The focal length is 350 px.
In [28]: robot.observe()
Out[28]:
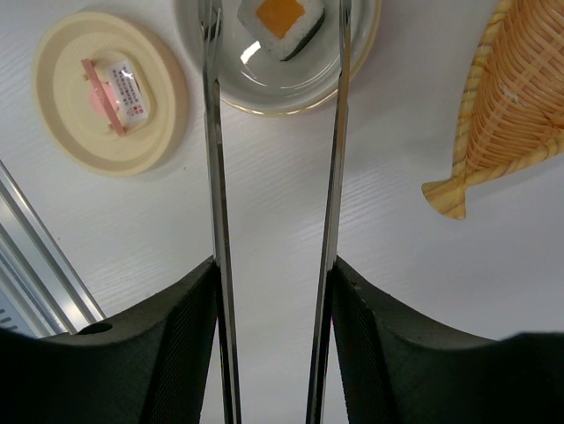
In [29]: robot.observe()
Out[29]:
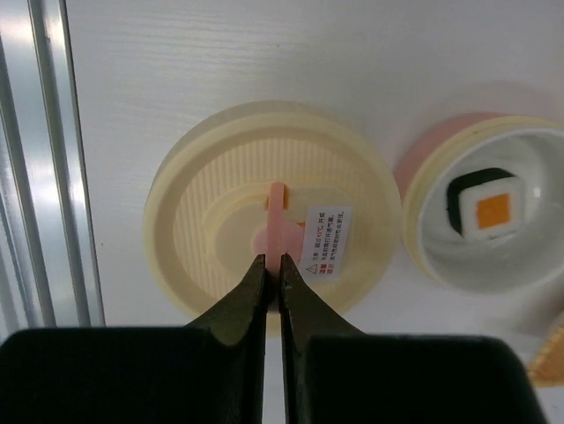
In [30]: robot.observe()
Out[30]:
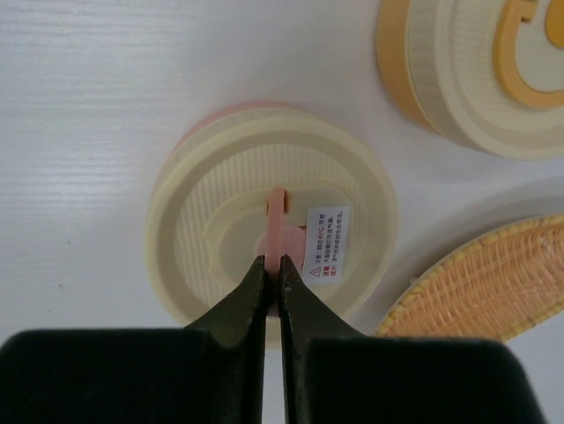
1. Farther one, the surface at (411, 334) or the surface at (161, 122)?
the surface at (411, 334)
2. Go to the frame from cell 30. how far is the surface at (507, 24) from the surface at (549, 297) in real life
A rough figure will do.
~225 mm
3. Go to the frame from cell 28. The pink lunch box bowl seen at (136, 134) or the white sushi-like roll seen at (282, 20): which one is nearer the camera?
the white sushi-like roll
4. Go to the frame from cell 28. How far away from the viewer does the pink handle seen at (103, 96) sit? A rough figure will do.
~243 mm
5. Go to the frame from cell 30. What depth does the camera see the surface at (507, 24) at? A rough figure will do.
~132 mm
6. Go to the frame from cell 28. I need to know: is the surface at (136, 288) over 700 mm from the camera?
no
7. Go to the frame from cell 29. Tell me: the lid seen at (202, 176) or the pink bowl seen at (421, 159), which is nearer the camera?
the lid
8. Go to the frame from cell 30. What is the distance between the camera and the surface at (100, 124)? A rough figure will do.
~177 mm
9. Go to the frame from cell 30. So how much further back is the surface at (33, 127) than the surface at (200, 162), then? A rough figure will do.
~37 mm
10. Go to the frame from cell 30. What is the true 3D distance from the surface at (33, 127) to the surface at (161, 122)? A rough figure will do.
~63 mm
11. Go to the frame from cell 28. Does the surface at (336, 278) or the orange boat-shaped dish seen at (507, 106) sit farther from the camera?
the orange boat-shaped dish seen at (507, 106)
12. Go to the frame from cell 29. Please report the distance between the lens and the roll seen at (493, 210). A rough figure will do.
~218 mm
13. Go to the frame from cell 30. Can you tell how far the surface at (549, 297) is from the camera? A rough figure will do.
~264 mm
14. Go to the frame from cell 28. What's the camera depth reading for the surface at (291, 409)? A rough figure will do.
~349 mm
